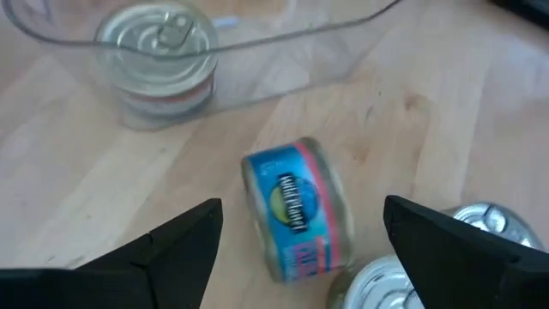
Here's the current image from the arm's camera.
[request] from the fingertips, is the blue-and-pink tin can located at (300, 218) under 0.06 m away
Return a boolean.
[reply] True
